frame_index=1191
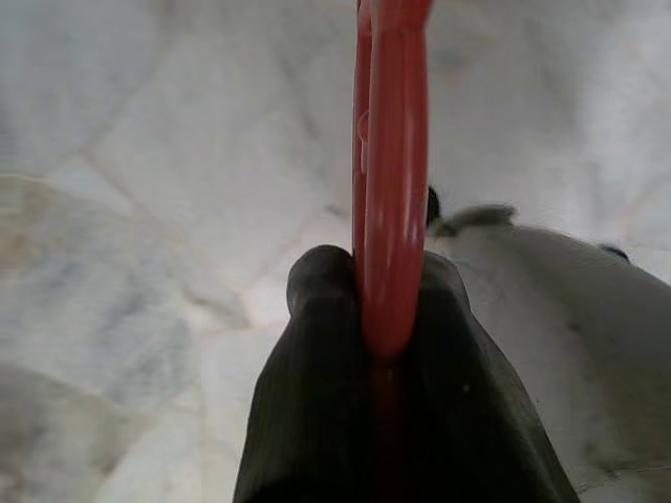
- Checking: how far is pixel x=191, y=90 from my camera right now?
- 624 millimeters
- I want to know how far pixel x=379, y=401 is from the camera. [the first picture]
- 63 millimeters
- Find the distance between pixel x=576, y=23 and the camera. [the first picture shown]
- 567 millimeters
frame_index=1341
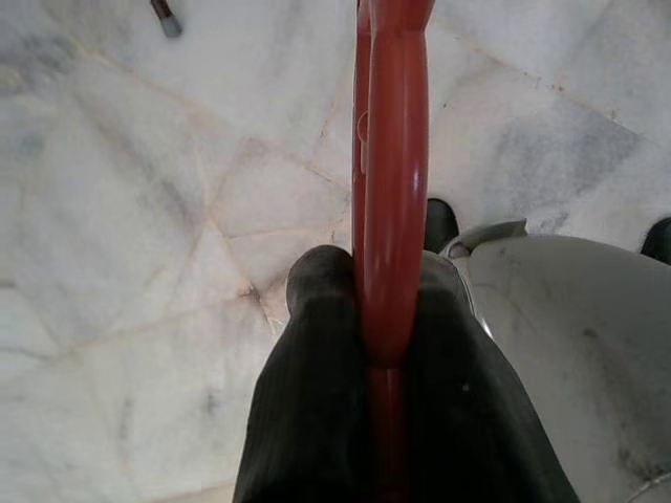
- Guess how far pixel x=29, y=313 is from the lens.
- 753 millimeters
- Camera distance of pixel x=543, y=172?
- 593 millimeters
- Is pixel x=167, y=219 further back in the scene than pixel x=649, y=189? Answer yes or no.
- yes
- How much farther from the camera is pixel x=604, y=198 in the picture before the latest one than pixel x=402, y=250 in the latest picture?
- 547 millimeters
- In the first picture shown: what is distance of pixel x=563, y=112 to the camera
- 589 millimeters
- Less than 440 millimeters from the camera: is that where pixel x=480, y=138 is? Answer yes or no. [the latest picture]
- no
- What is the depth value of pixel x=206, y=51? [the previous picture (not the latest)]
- 614 millimeters
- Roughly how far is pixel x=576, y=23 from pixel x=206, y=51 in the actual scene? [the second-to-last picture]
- 508 millimeters
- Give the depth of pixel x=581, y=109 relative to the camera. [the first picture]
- 587 millimeters
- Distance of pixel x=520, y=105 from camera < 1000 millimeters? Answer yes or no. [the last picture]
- yes
